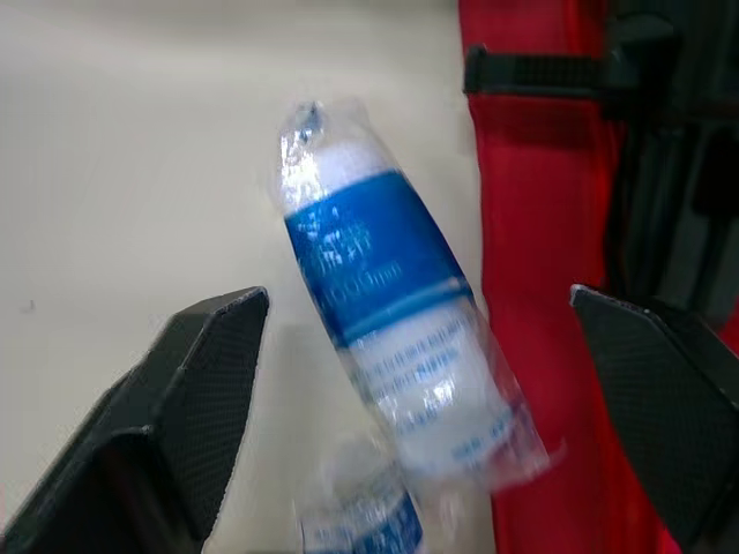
point (379, 313) range from camera = 9.6 cm
distance from camera to point (303, 126) = 12.3 cm
point (375, 387) depth = 9.6 cm
distance from camera to point (465, 519) = 11.1 cm
more distant of point (285, 188) / point (703, 85) = point (285, 188)
